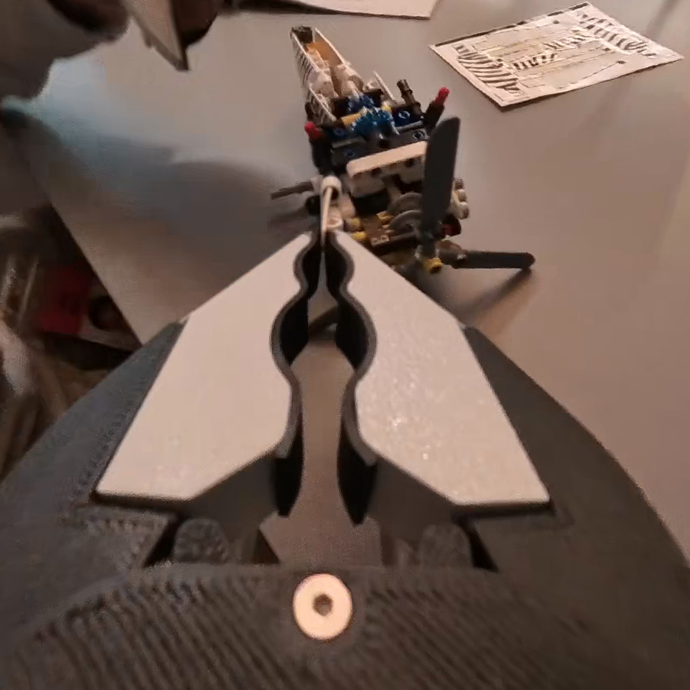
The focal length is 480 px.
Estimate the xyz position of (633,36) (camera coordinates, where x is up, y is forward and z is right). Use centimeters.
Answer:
(23.6, 34.2, 21.8)

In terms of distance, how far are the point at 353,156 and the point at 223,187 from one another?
0.112m

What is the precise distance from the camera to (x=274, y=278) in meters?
0.106

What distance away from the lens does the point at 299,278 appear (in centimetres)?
10.7

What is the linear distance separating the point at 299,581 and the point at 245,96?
0.360 metres

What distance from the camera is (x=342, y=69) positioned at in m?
0.246

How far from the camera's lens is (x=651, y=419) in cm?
19.5

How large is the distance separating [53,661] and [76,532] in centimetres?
1.6

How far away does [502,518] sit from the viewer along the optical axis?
0.221 feet

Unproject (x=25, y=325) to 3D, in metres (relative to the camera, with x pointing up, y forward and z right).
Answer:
(0.016, 0.341, -0.235)

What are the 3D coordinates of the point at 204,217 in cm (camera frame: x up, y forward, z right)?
(7.6, 26.9, -8.4)

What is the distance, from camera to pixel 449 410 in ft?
0.262

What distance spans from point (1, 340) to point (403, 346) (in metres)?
0.276

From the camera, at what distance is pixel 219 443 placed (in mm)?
73

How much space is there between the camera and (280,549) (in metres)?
0.179

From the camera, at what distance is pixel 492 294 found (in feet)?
0.751
